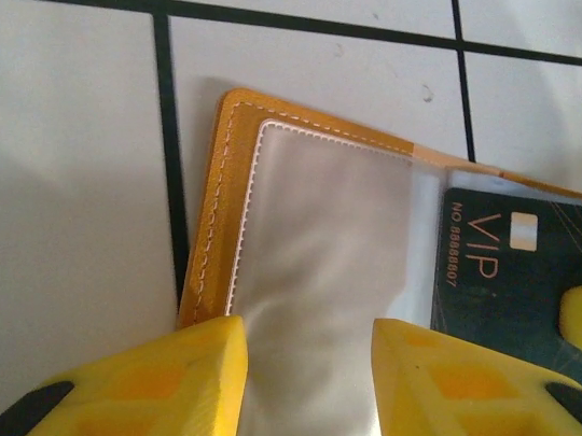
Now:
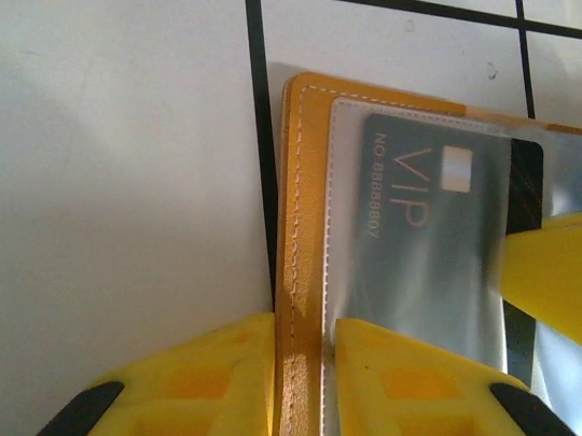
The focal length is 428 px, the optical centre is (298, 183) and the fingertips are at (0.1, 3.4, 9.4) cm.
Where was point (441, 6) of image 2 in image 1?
[372, 29]
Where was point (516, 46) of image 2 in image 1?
[455, 68]
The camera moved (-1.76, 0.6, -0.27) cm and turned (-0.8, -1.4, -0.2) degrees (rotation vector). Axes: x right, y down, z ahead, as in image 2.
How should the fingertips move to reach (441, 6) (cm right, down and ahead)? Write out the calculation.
In image 1: (372, 29)
Lens distortion: small
With the camera's turn undone = (372, 29) rotated by (0.8, 1.4, 0.2) degrees = (384, 22)
Shift in x = 384 − 441 = -57 px
Pixels from centre = 384 − 298 = 86 px
Depth = (focal length × move right − pixels from centre × move ahead) ÷ shift = (428 × (-1.76) − 86 × (-0.27)) ÷ (-57) = (-753.28 − (-23.22)) ÷ (-57) = -730.06 ÷ (-57) = 12.8 cm
Right of the camera = (x − centre x) × depth ÷ focal length = (441 − 298) × 12.8 ÷ 428 = 4.3 cm
Down from the camera = (y − centre y) × depth ÷ focal length = (6 − 183) × 12.8 ÷ 428 = -5.3 cm
From the fingertips = (right, down, depth) − fingertips = (4.3, -5.3, 12.8) − (0.1, 3.4, 9.4) = (4.2, -8.7, 3.4) cm
Between the fingers? no
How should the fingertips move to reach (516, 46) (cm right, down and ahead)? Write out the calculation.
In image 1: (455, 68)
Lens distortion: small
With the camera's turn undone = (455, 68) rotated by (0.8, 1.4, 0.2) degrees = (468, 61)
Shift in x = 468 − 516 = -48 px
Pixels from centre = 468 − 298 = 170 px
Depth = (focal length × move right − pixels from centre × move ahead) ÷ shift = (428 × (-1.76) − 170 × (-0.27)) ÷ (-48) = (-753.28 − (-45.9)) ÷ (-48) = -707.38 ÷ (-48) = 14.7 cm
Right of the camera = (x − centre x) × depth ÷ focal length = (516 − 298) × 14.7 ÷ 428 = 7.5 cm
Down from the camera = (y − centre y) × depth ÷ focal length = (46 − 183) × 14.7 ÷ 428 = -4.7 cm
From the fingertips = (right, down, depth) − fingertips = (7.5, -4.7, 14.7) − (0.1, 3.4, 9.4) = (7.4, -8.1, 5.3) cm
Between the fingers? no
